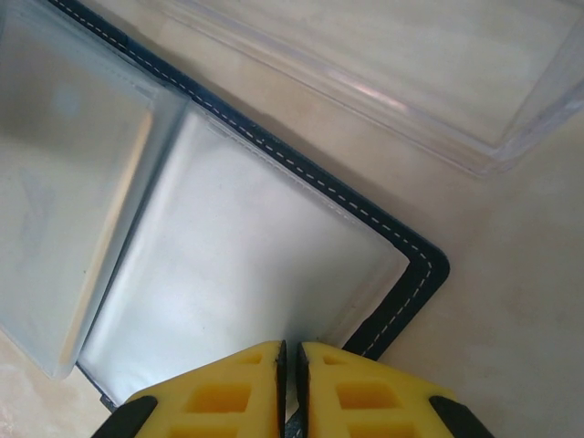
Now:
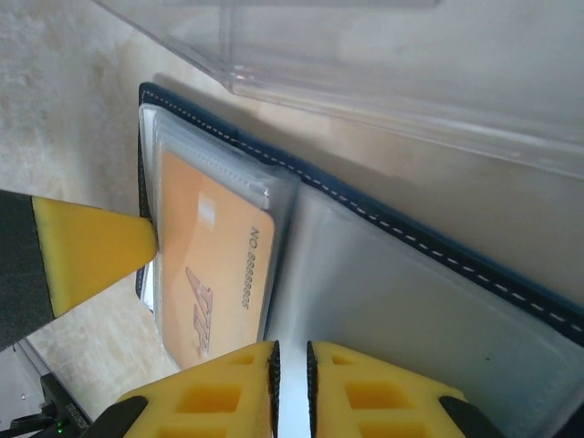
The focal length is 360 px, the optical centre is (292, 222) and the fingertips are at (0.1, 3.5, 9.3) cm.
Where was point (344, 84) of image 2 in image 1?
[264, 26]
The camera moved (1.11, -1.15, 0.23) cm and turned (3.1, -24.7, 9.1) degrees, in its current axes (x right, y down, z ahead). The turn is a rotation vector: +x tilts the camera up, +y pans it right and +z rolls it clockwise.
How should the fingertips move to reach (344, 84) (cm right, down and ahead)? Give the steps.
In image 1: (264, 26)
Lens distortion: small
Without the rotation = (264, 26) rotated by (-3.1, 24.7, -9.1) degrees = (392, 37)
Parallax in x = 392 − 344 = 48 px
Pixels from centre = 392 − 292 = 100 px
Depth = (focal length × move right − pixels from centre × move ahead) / parallax = (360 × 1.11 − 100 × 0.23) / 48 = (399.6 − 23) / 48 = 376.6 / 48 = 7.8 cm
Right of the camera = (x − centre x) × depth / focal length = (344 − 292) × 7.8 / 360 = 1.1 cm
Down from the camera = (y − centre y) × depth / focal length = (84 − 222) × 7.8 / 360 = -3.0 cm
Offset = (right, down, depth) − fingertips = (1.1, -3.0, 7.8) − (0.1, 3.5, 9.3) = (1.0, -6.5, -1.5) cm
Between the fingers? no
